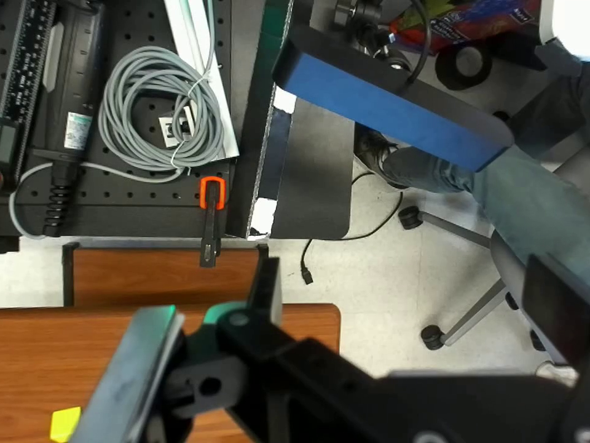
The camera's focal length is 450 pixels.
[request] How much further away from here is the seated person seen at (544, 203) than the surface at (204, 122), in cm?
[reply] ~14.8 centimeters
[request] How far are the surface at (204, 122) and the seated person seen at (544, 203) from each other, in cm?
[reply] ~50.6 centimeters
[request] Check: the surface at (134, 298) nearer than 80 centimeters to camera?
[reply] no
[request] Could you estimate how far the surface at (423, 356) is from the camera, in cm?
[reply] ~131.6 centimeters
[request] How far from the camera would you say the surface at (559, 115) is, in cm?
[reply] ~82.7 centimeters
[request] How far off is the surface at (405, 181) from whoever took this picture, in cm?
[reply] ~100.4 centimeters
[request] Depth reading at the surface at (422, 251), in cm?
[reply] ~127.9 centimeters
